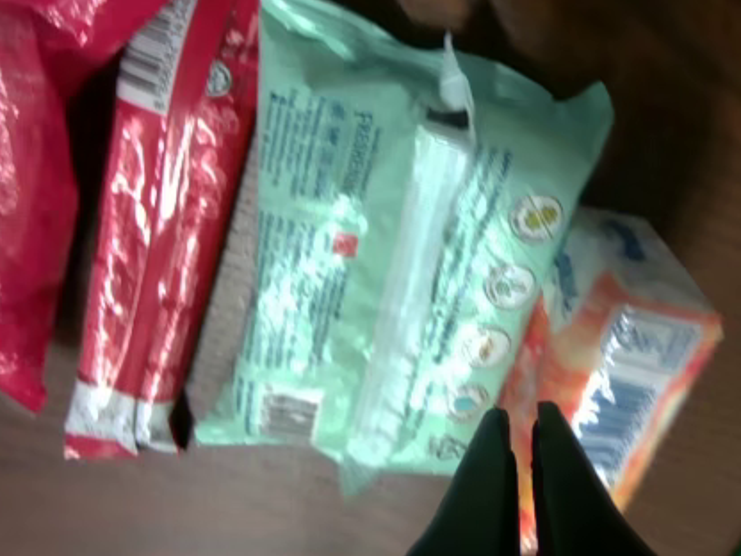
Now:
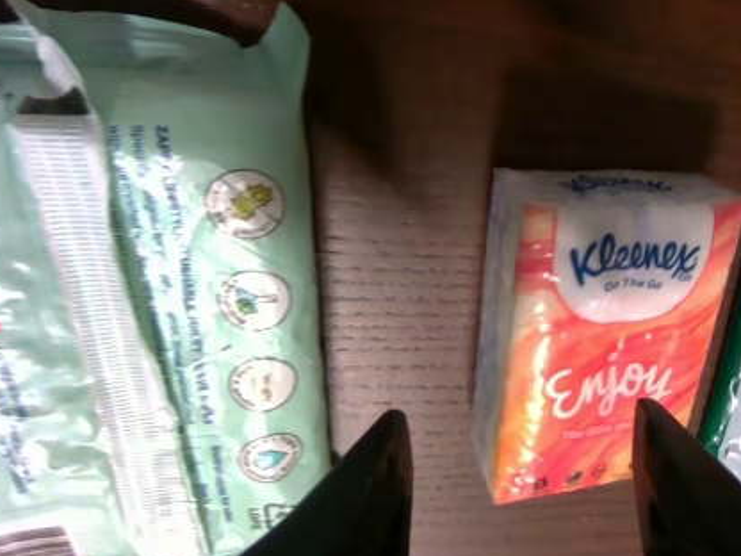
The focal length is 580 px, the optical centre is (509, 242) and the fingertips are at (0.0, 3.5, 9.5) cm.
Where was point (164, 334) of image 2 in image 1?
[440, 290]
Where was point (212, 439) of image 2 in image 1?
[433, 376]
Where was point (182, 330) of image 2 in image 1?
[453, 292]
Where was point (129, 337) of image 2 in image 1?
[420, 285]
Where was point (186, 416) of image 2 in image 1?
[424, 352]
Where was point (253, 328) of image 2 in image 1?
[500, 306]
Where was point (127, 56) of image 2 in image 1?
[492, 93]
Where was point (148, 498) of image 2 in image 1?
[375, 403]
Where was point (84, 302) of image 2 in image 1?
[408, 254]
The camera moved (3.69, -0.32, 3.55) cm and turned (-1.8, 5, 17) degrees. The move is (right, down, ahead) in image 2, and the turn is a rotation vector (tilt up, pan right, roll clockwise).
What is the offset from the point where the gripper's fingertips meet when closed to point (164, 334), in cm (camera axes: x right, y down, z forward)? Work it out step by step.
Same point in image 1: (440, 290)
Lens distortion: small
Corrected for the turn = (440, 290) rotated by (1.8, -5, -17) degrees = (404, 298)
Disparity in x = 404 − 164 = 240 px
Pixels from centre = 404 − 509 = -105 px
Depth = (focal length × move right − pixels from centre × move ahead) / disparity = (580 × 3.69 − (-105) × 3.55) / 240 = (2140.2 − (-372.75)) / 240 = 2512.95 / 240 = 10.5 cm
Right of the camera = (x − centre x) × depth / focal length = (164 − 509) × 10.5 / 580 = -6.2 cm
Down from the camera = (y − centre y) × depth / focal length = (334 − 242) × 10.5 / 580 = 1.7 cm
From the fingertips = (right, down, depth) − fingertips = (-6.2, 1.7, 10.5) − (0.0, 3.5, 9.5) = (-6.2, -1.8, 1.0) cm
Between the fingers? no
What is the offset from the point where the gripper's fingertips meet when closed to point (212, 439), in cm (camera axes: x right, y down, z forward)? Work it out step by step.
Same point in image 1: (433, 376)
Lens distortion: small
Corrected for the turn = (433, 376) rotated by (1.8, -5, -17) degrees = (423, 383)
Disparity in x = 423 − 212 = 211 px
Pixels from centre = 423 − 509 = -86 px
Depth = (focal length × move right − pixels from centre × move ahead) / disparity = (580 × 3.69 − (-86) × 3.55) / 211 = (2140.2 − (-305.3)) / 211 = 2445.5 / 211 = 11.6 cm
Right of the camera = (x − centre x) × depth / focal length = (212 − 509) × 11.6 / 580 = -5.9 cm
Down from the camera = (y − centre y) × depth / focal length = (439 − 242) × 11.6 / 580 = 3.9 cm
From the fingertips = (right, down, depth) − fingertips = (-5.9, 3.9, 11.6) − (0.0, 3.5, 9.5) = (-5.9, 0.4, 2.1) cm
Between the fingers? no
